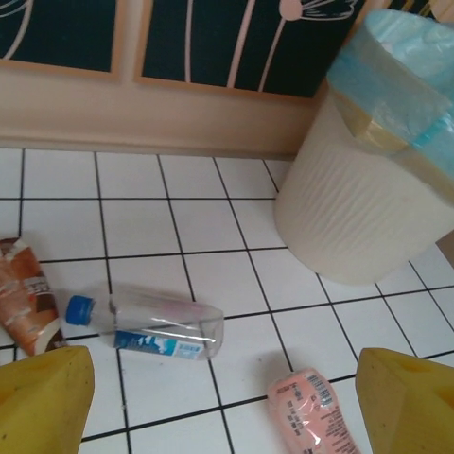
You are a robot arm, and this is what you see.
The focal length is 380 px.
If you edit the photo so the pink bottle located at (311, 411) and the brown-labelled bottle located at (13, 294) trade places, would the brown-labelled bottle located at (13, 294) then be on the right or left of the pink bottle located at (311, 411)?
right
Starting from the centre of the picture, which direction leads away from the pink bottle located at (311, 411), right or left?
left
